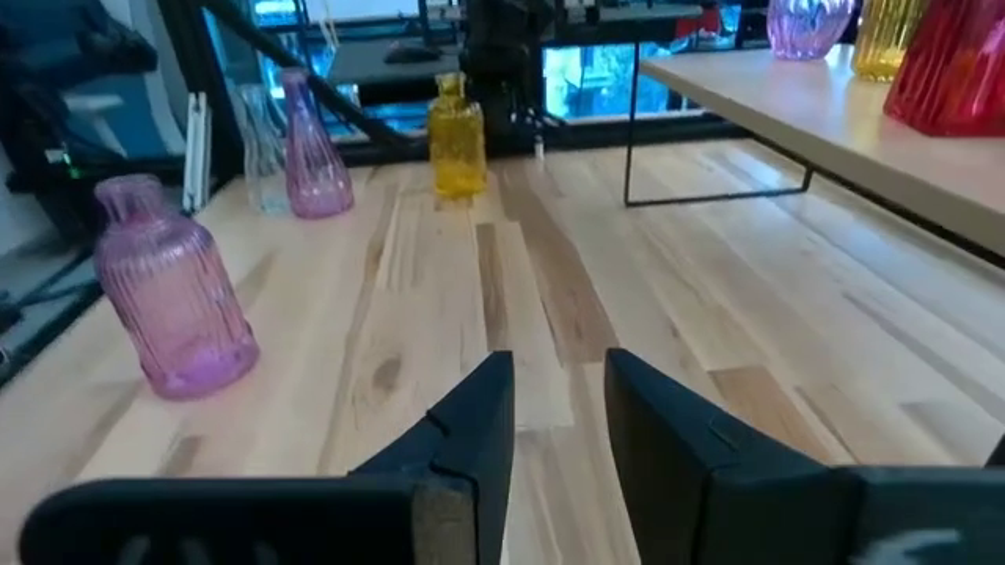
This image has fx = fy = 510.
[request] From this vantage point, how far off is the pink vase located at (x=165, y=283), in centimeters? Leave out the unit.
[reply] 28.1
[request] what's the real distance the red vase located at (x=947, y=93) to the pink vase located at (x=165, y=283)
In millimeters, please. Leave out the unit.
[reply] 396
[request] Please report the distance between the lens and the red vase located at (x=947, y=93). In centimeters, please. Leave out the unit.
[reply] 22.0
